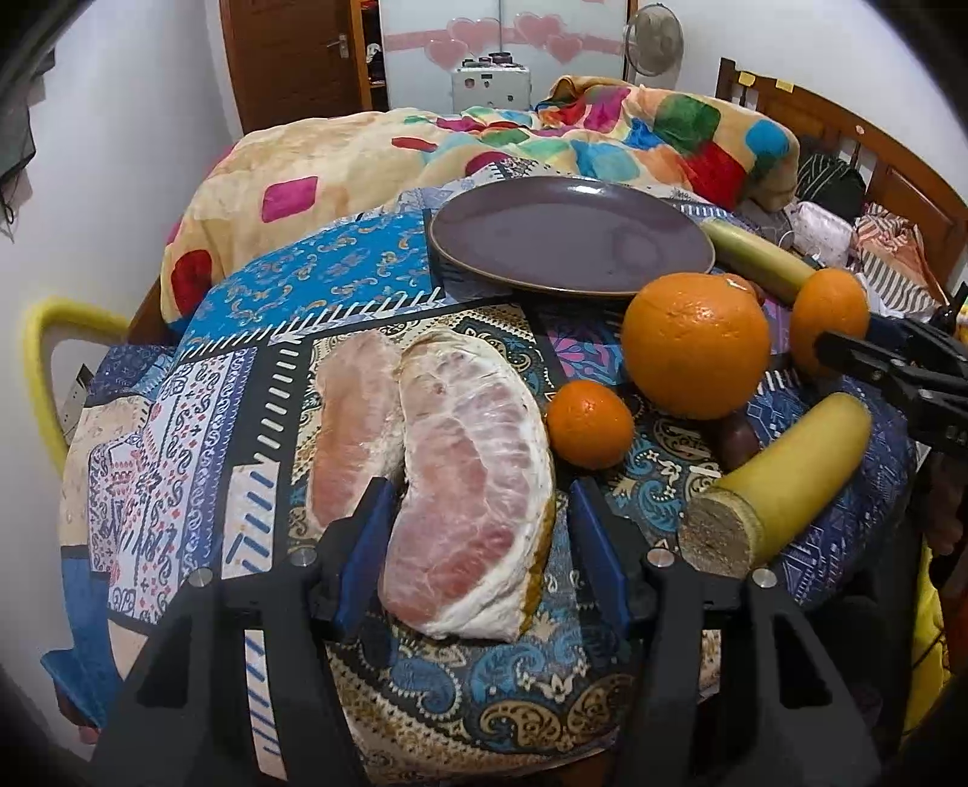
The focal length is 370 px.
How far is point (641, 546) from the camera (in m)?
0.078
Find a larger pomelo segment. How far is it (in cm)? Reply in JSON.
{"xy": [469, 521], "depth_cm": 10.2}
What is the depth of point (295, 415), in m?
0.159
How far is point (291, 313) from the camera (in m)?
0.213
